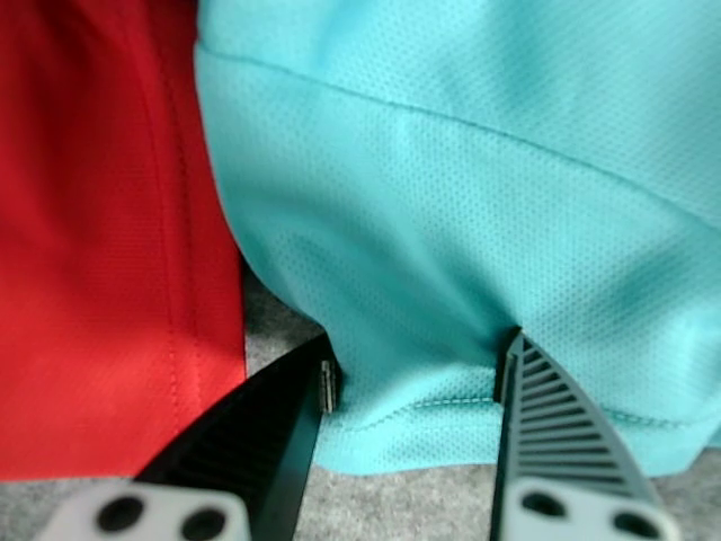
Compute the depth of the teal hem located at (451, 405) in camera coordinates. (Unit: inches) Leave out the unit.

5.0

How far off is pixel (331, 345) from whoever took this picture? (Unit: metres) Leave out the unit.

0.122

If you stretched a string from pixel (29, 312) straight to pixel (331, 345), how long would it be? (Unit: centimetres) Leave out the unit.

7.0

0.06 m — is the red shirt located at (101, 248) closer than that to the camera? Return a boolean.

false

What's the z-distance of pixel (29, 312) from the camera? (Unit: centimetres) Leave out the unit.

11.8

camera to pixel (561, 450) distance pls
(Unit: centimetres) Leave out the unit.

8.5

